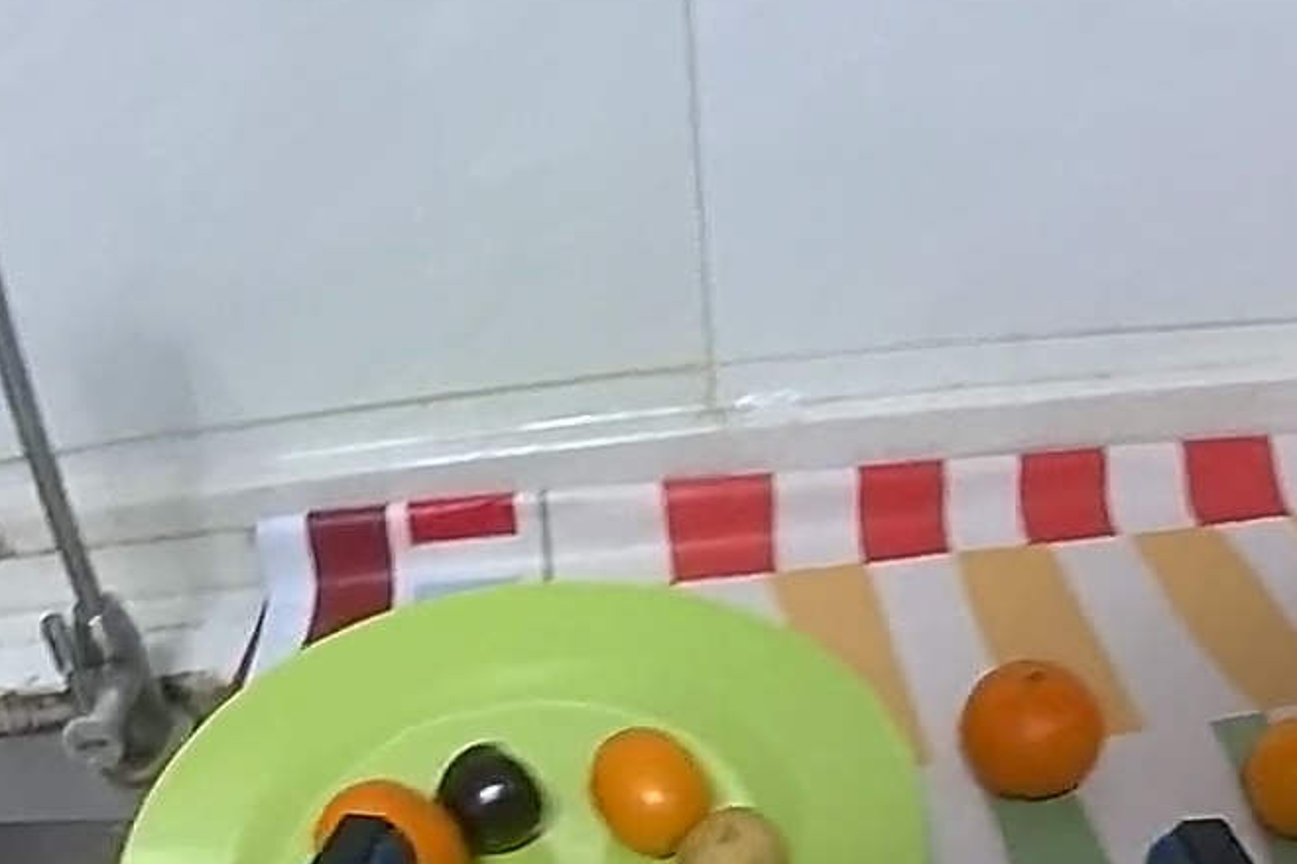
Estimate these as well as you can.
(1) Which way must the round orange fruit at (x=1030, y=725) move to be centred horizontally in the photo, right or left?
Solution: left
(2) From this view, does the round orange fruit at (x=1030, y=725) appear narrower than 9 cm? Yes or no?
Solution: yes
